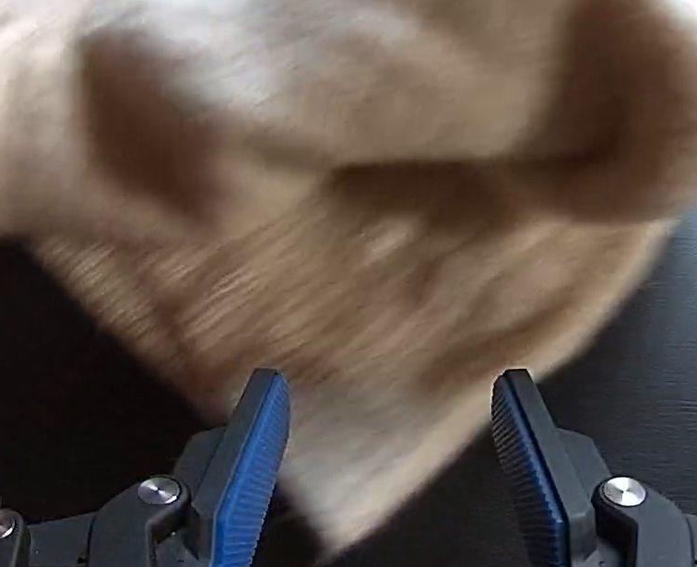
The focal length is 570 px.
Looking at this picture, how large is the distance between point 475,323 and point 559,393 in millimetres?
37

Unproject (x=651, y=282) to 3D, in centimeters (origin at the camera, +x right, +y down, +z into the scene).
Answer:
(10.9, 0.2, 18.4)

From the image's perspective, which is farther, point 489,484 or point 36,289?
point 36,289

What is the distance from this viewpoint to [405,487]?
15.9cm

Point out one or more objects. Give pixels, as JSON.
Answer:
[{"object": "beige knit sweater", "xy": [364, 141]}]

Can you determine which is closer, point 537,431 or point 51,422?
point 537,431

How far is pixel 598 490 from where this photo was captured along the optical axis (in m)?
0.073

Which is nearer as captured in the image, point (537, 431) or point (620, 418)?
point (537, 431)

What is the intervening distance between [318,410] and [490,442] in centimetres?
5.3

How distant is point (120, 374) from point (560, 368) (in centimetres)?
15.6

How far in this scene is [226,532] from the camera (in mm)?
71

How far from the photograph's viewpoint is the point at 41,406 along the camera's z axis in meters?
0.197

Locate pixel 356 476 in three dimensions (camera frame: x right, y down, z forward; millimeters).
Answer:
(2, 56, 159)

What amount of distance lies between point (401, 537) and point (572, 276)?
0.318ft

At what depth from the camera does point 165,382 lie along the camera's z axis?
0.637 ft

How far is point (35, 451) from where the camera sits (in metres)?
0.187

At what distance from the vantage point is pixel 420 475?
161mm

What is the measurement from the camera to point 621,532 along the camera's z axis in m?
0.066
